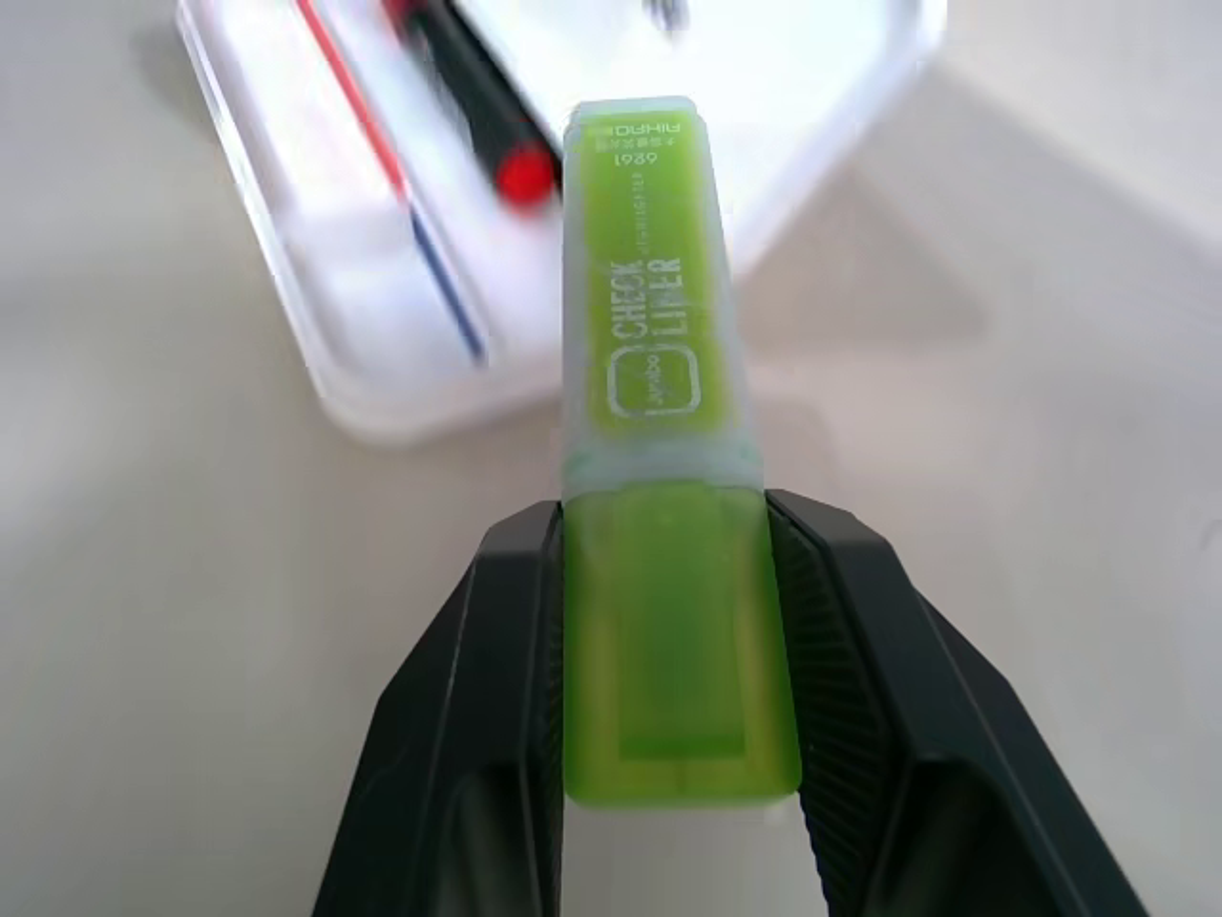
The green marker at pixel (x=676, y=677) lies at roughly 8 cm from the camera.
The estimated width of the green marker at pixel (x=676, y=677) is 2 cm.
